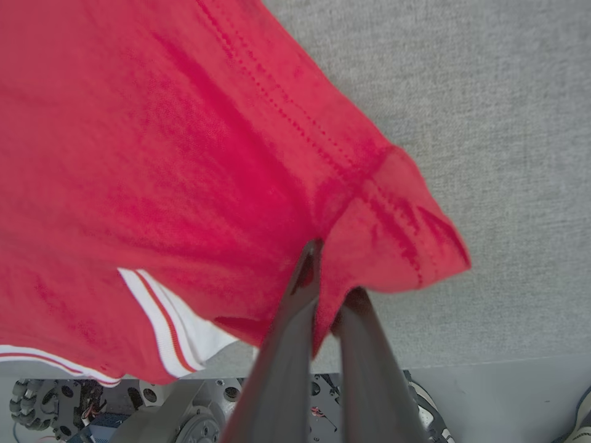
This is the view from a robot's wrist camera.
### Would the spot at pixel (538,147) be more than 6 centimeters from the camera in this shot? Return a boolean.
True

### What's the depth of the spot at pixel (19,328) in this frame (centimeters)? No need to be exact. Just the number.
18

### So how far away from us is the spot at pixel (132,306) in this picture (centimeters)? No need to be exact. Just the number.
17

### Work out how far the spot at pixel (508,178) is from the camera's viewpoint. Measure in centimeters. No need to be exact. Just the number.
11

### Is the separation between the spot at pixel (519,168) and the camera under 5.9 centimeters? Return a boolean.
False

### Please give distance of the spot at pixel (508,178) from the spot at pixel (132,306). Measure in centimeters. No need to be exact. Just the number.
19

